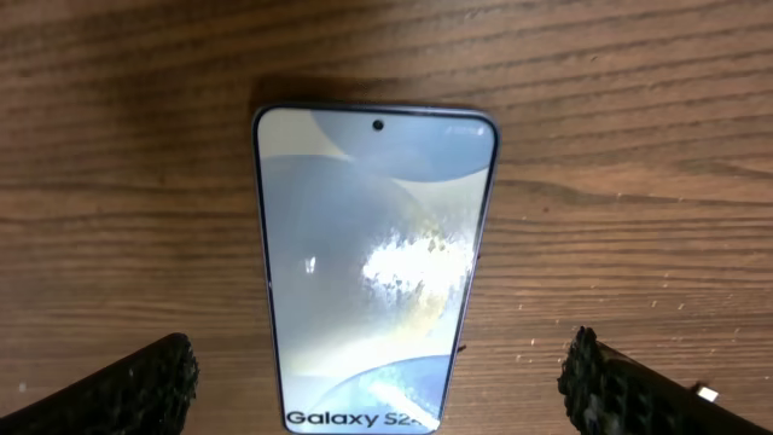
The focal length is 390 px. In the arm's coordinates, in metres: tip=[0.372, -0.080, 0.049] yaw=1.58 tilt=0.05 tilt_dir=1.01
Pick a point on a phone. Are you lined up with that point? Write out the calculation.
Phone: at (375, 173)
Spot straight below the gripper: (378, 247)
Gap right in the picture ~ -0.002 m
Gap up in the picture ~ 0.028 m
Picture right, in the arm's axes = (cos(yaw), sin(yaw)) = (cos(1.58), sin(1.58)) = (-0.009, 1.000)
Picture up, in the arm's axes = (-sin(yaw), cos(yaw)) = (-1.000, -0.009)
Move = gap right * picture right + gap up * picture up = -0.002 * (-0.009, 1.000) + 0.028 * (-1.000, -0.009) = (-0.028, -0.002) m
Target = tip + move = (0.372, -0.080) + (-0.028, -0.002) = (0.344, -0.082) m
Distance to move = sqrt((-0.028)**2 + (-0.002)**2) = 0.028 m
Lined up (within 0.02 m)? 0.028 >= 0.02, so no
